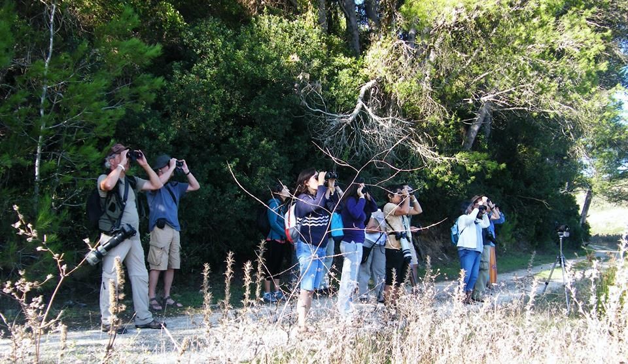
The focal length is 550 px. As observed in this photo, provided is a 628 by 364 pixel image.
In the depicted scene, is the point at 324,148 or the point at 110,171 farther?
the point at 324,148

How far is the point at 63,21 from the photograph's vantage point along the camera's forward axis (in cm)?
838

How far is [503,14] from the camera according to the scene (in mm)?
11820

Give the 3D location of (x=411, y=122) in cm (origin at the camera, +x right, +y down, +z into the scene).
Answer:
(228, -140, 1277)

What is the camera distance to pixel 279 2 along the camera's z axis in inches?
512

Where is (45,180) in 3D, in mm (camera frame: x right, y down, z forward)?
(-3502, -21, 7133)

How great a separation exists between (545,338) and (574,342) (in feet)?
0.78

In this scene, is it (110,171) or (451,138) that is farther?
(451,138)

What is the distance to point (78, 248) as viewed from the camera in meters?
8.41

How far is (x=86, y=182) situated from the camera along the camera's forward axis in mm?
7285

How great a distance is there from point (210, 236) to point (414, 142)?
5.11 metres

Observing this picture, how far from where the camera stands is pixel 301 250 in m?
5.99

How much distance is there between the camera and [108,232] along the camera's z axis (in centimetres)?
570

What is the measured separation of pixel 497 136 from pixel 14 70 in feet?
54.5

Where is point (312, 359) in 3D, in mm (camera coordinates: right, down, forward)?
(-11, 1230, 3789)

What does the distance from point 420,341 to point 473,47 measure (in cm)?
961

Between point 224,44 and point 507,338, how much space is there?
780cm

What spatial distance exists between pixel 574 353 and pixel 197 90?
735 cm

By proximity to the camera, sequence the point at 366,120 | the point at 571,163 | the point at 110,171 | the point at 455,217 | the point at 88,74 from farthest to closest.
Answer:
the point at 571,163 > the point at 455,217 > the point at 366,120 > the point at 88,74 > the point at 110,171

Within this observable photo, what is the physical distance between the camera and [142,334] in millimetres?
5691

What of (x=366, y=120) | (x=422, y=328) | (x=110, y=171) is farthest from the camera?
(x=366, y=120)

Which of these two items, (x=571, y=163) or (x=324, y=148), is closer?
(x=324, y=148)

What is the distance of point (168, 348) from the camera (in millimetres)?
5305
